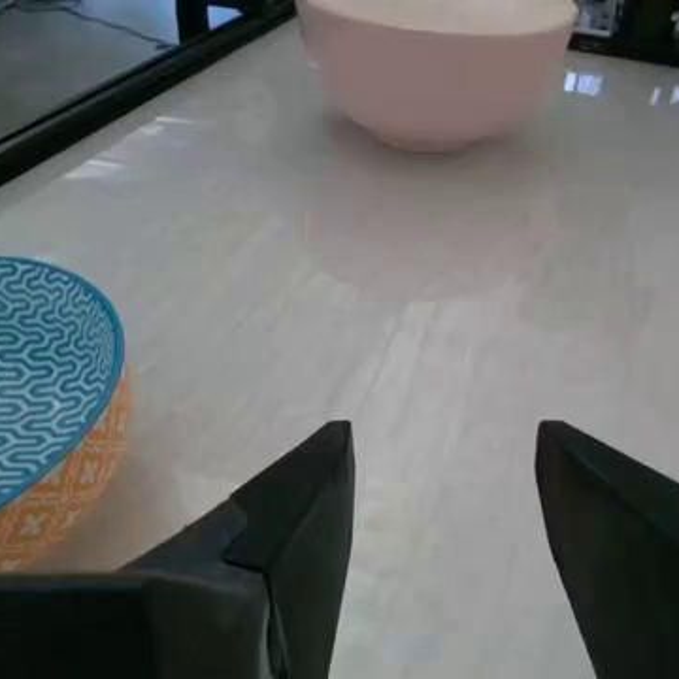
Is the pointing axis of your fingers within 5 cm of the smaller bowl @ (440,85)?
nope
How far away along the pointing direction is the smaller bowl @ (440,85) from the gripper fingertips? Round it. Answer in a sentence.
Moving straight along its axis, the tool tip reaches the level of the smaller bowl @ (440,85) after 30 cm.
